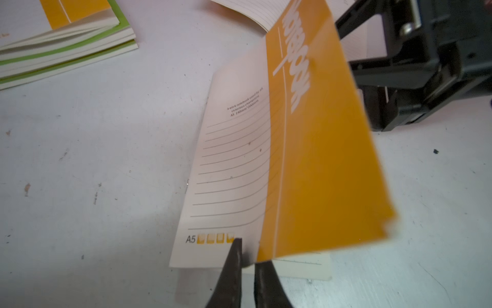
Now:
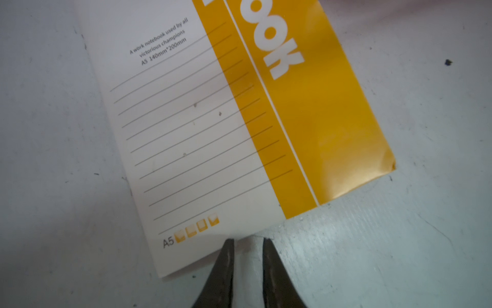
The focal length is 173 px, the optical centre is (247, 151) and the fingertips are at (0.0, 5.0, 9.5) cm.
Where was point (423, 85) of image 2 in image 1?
[417, 165]
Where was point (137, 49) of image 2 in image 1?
[231, 107]
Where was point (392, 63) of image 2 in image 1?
[394, 146]
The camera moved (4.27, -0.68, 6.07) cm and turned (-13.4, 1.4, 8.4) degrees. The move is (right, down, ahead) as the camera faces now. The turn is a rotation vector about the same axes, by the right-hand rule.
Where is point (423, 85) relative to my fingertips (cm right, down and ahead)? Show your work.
In image 1: (417, 165)
Lens distortion: small, but non-square pixels can throw off triangulation
Depth by eye ≈ 14.8 cm
Right of the camera ≈ 15.2 cm
Down from the camera ≈ -5.3 cm
From the fingertips = (right, down, depth) − fingertips = (15.2, -5.3, 14.8) − (0.0, 5.0, 9.5) = (15.2, -10.3, 5.3) cm
Is that point where the fingertips would close? no
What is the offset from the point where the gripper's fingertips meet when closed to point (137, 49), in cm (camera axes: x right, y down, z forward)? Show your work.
In image 1: (231, 107)
Lens distortion: small
Corrected for the turn = (231, 107) rotated by (13.4, -1.4, -8.4) degrees = (215, 64)
Parallax in x = 215 − 137 = 78 px
Pixels from centre = 215 − 247 = -32 px
Depth = (focal length × move right − pixels from centre × move ahead) / parallax = (173 × 4.27 − (-32) × 6.07) / 78 = (738.71 − (-194.24)) / 78 = 932.95 / 78 = 12.0 cm
Right of the camera ≈ -7.7 cm
Down from the camera ≈ -6.7 cm
From the fingertips = (right, down, depth) − fingertips = (-7.7, -6.7, 12.0) − (0.0, 5.0, 9.5) = (-7.7, -11.7, 2.5) cm
Is that point where the fingertips would close? no
